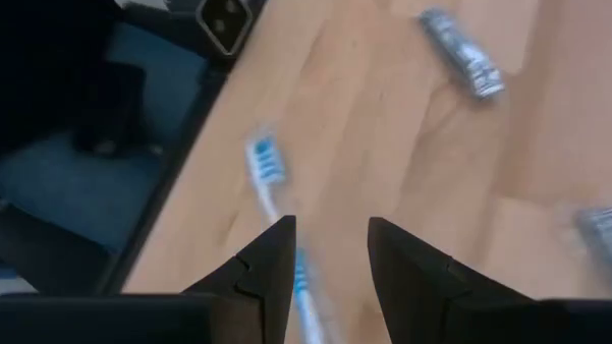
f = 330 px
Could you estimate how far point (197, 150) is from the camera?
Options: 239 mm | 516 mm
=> 239 mm
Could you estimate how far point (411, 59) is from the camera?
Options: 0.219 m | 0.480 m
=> 0.219 m
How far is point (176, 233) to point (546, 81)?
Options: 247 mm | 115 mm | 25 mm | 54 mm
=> 247 mm
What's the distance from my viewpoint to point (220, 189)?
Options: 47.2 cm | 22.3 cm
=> 22.3 cm
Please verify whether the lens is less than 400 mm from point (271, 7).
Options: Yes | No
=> Yes
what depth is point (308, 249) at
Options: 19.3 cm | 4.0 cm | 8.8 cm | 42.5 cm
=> 19.3 cm
